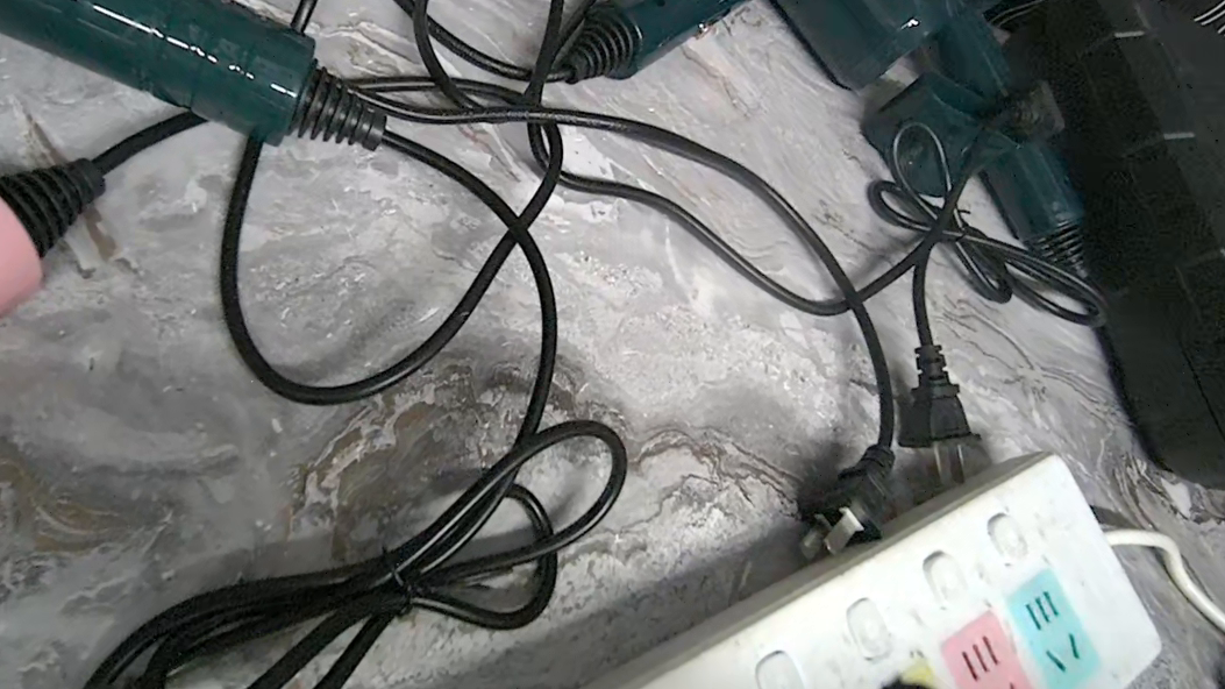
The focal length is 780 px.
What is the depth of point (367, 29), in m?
0.30
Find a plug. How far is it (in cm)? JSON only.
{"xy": [847, 517], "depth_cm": 26.9}
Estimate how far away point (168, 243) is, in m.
0.23
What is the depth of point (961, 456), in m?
0.34
